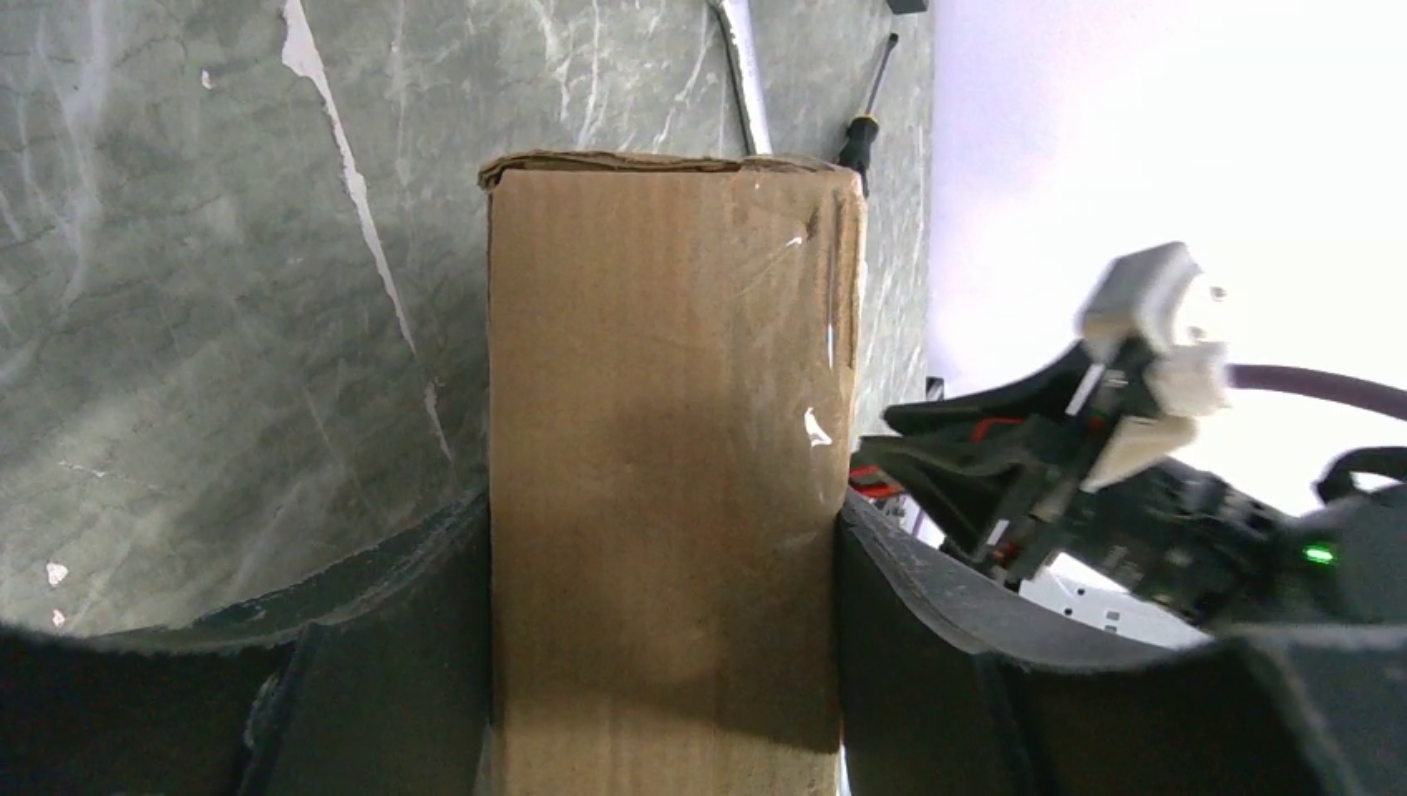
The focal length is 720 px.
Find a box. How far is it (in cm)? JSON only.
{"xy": [676, 261], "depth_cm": 11.6}
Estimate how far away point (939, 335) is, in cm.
83.2
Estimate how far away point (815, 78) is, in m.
0.439
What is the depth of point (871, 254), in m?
0.575
